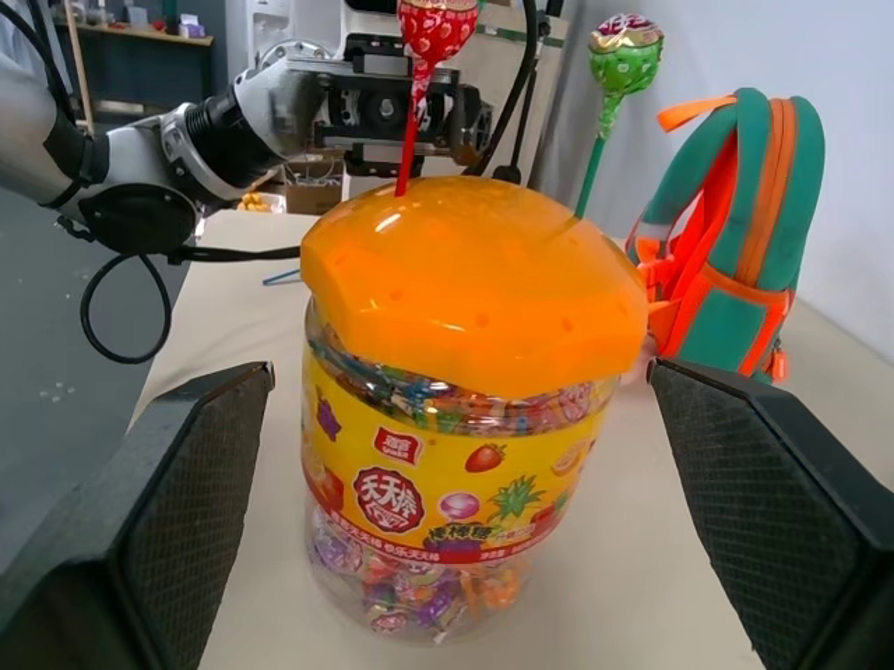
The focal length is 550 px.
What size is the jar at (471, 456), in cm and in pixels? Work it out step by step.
Actual span ≈ 20.4 cm
Endpoints: (470, 632), (475, 179)
Span in the image = √((475 − 470)² + (632 − 179)²) = 453 px
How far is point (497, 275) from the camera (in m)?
0.172
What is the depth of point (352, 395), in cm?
18.2
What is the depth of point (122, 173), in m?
0.329
